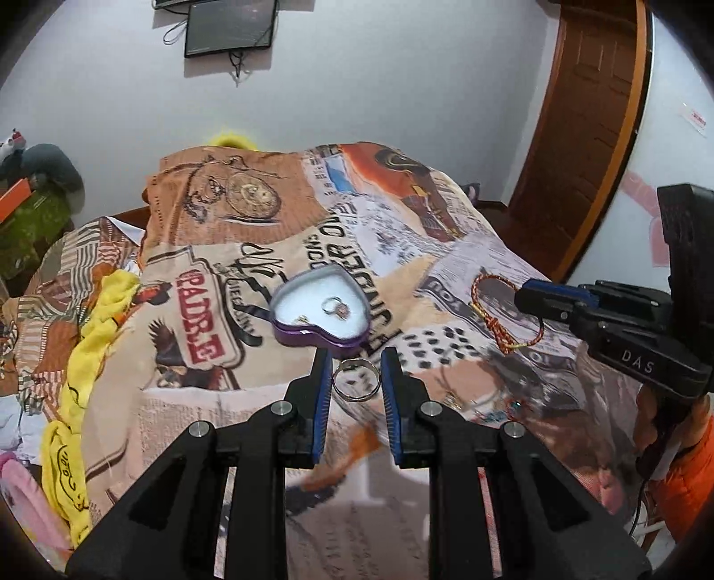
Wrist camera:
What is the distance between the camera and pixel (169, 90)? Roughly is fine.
78 centimetres.
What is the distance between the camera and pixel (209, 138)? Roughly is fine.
105 centimetres.
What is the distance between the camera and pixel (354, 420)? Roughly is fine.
21 centimetres.
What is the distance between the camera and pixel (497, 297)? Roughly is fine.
33 centimetres.
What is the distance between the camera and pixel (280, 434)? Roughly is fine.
7 centimetres.
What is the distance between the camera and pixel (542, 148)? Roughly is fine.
151 centimetres.
